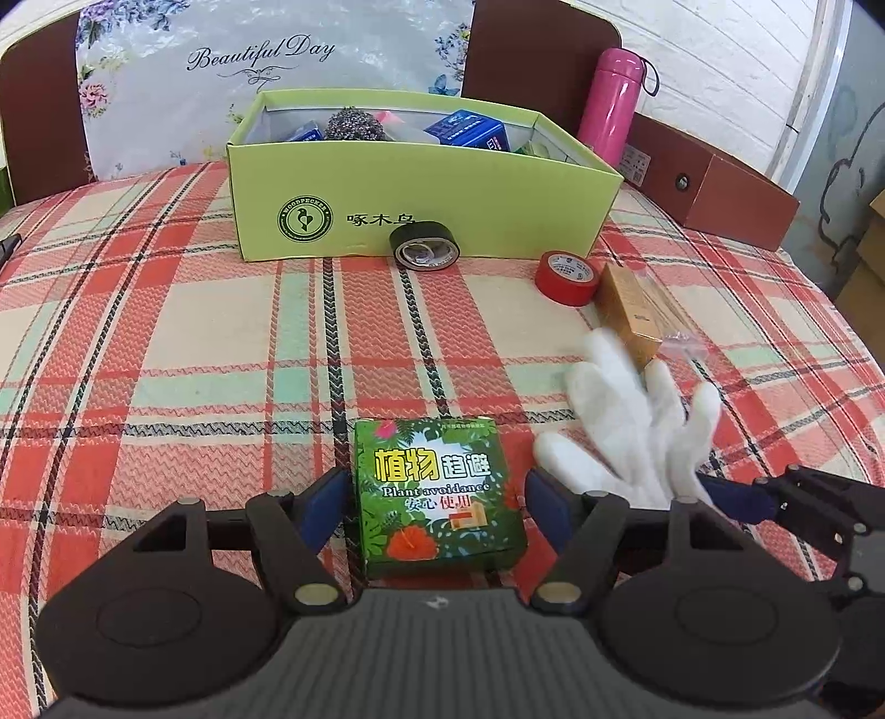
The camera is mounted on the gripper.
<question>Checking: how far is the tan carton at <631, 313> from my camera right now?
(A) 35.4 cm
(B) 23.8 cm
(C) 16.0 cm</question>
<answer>(B) 23.8 cm</answer>
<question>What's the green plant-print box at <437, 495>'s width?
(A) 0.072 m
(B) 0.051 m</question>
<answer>(B) 0.051 m</answer>
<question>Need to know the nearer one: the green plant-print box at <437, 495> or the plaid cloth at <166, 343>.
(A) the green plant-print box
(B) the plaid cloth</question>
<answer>(A) the green plant-print box</answer>
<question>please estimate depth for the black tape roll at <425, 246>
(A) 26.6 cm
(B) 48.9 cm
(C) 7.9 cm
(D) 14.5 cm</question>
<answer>(A) 26.6 cm</answer>
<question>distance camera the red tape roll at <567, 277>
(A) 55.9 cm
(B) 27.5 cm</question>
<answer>(B) 27.5 cm</answer>
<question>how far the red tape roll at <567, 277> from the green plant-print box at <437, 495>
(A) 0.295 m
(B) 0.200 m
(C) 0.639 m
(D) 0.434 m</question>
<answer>(B) 0.200 m</answer>
